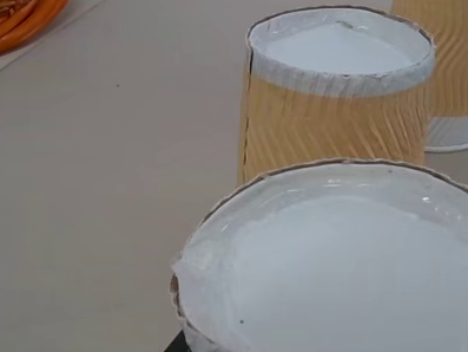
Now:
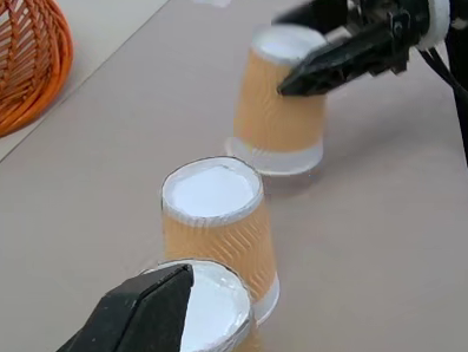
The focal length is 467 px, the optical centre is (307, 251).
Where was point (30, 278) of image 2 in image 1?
[6, 237]
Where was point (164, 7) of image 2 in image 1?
out of view
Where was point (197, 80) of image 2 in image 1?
[238, 9]
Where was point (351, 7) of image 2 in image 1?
out of view
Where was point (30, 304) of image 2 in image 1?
[4, 276]
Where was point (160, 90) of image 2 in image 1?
[192, 17]
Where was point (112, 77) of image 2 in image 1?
[128, 4]
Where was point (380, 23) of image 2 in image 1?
out of view
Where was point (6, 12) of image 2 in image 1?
out of view
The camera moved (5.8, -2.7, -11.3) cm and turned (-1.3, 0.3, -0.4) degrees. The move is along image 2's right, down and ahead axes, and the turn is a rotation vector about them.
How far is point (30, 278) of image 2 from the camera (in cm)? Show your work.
Same point in image 1: (6, 237)
Lens distortion: too large to triangulate
Depth ≈ 29.3 cm
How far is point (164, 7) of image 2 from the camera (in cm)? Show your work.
Same point in image 1: out of view, so can't triangulate
Depth ≈ 61.6 cm
